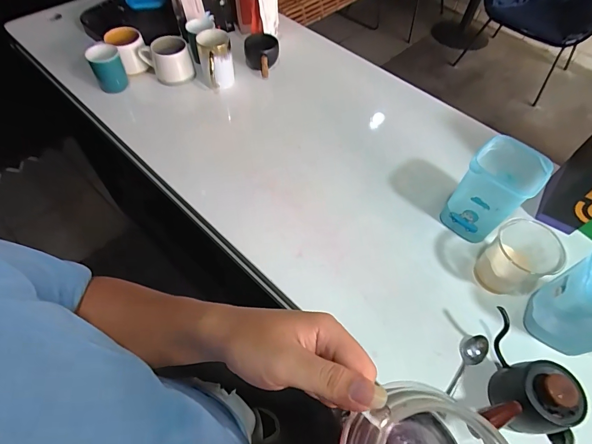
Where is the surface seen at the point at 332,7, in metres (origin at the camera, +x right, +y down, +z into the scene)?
(0.246, -1.430, 2.314)

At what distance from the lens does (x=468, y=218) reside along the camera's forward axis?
0.569 meters

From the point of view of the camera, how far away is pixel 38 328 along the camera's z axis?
0.645ft

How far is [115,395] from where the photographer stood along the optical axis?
0.713ft

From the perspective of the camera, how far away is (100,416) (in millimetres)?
199

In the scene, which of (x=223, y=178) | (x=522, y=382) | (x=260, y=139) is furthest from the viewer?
(x=223, y=178)

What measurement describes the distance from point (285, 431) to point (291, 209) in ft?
2.494

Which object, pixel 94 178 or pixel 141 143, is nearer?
pixel 141 143

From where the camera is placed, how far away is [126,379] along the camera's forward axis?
0.766ft

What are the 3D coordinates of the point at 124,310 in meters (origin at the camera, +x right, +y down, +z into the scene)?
(-0.156, 0.080, 0.315)

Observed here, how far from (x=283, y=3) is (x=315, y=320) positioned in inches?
93.16

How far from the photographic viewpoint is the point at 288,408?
119.3 cm

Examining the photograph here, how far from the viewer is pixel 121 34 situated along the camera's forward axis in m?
0.789

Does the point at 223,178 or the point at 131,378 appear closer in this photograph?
the point at 131,378

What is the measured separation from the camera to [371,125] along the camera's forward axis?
881mm

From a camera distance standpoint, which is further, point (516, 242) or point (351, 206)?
point (351, 206)

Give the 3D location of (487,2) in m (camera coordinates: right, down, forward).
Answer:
(1.220, -1.401, 2.211)

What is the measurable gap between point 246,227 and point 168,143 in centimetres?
37.4

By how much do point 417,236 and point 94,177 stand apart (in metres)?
1.794

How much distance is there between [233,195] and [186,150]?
207 mm

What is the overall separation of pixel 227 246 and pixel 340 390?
43.7 cm

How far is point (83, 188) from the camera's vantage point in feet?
6.099

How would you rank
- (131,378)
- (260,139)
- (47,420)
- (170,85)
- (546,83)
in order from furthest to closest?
1. (546,83)
2. (260,139)
3. (170,85)
4. (131,378)
5. (47,420)
